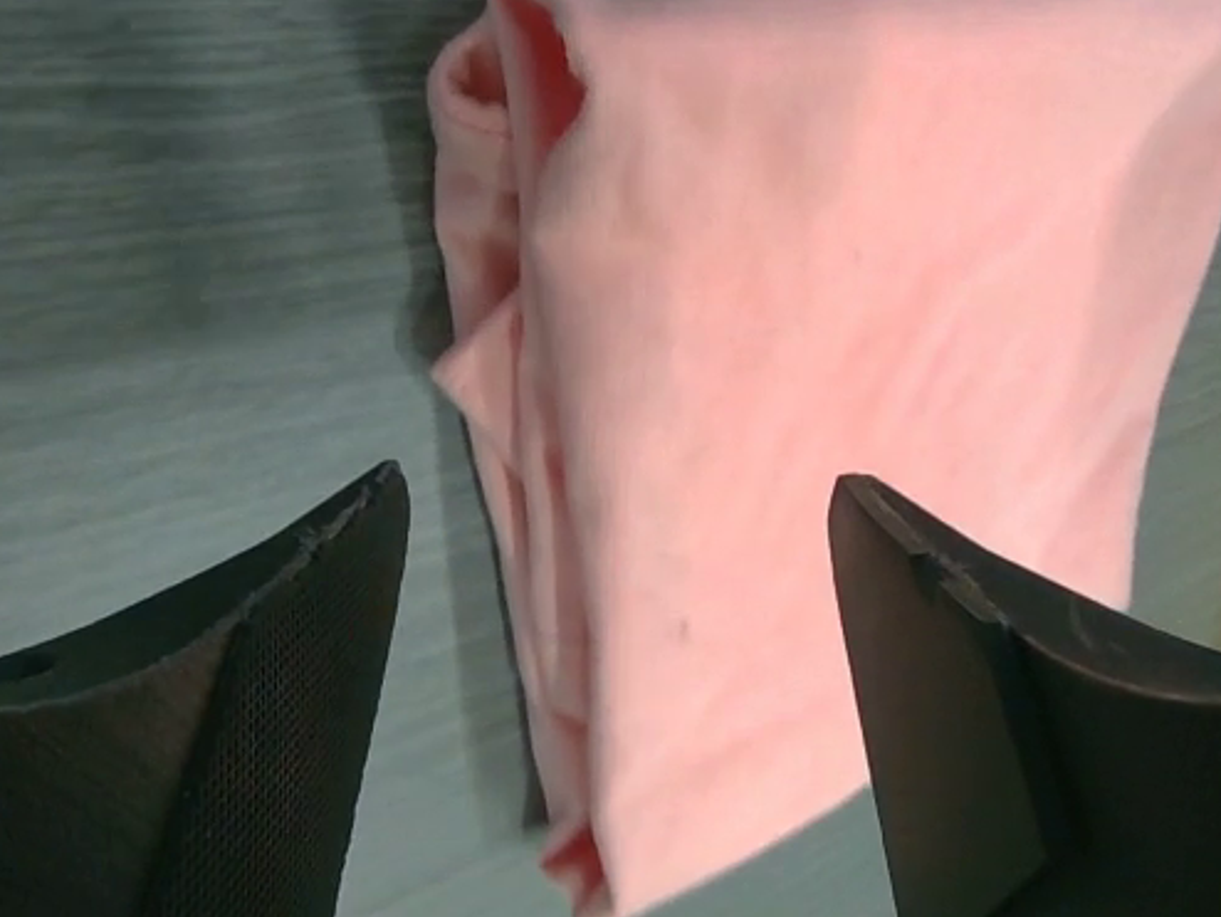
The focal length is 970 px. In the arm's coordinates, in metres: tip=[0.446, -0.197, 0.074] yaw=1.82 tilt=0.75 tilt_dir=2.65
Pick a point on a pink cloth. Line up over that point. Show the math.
Pink cloth: at (797, 213)
Going straight down, the gripper lands at: (489, 387)
Offset right in the picture ≈ 0.057 m
Offset up in the picture ≈ 0.032 m
Picture right, in the arm's axes = (cos(yaw), sin(yaw)) = (cos(1.82), sin(1.82)) = (-0.247, 0.969)
Picture up, in the arm's axes = (-sin(yaw), cos(yaw)) = (-0.969, -0.247)
Move = offset right · picture right + offset up · picture up = 0.057 · (-0.247, 0.969) + 0.032 · (-0.969, -0.247) = (-0.045, 0.047) m
Target = tip + move = (0.446, -0.197) + (-0.045, 0.047) = (0.401, -0.150) m
Distance to move = √((-0.045)² + 0.047²) = 0.065 m
Lined up to begin with (within 0.02 m)? 0.065 ≥ 0.02, so no
